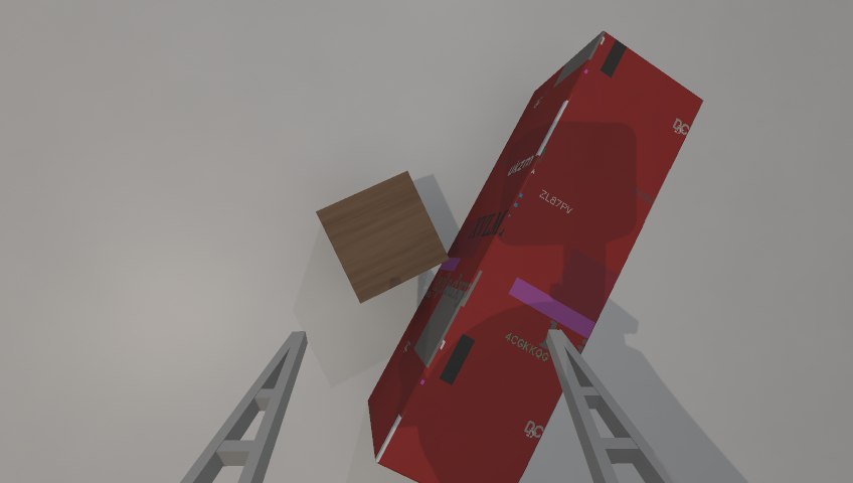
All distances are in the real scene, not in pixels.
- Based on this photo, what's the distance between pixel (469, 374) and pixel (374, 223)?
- around 2.8 in
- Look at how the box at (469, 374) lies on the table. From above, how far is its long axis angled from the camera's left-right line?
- around 61 deg
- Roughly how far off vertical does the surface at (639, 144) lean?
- around 90 deg
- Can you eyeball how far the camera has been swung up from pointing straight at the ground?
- around 10 deg
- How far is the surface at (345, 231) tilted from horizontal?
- around 0 deg
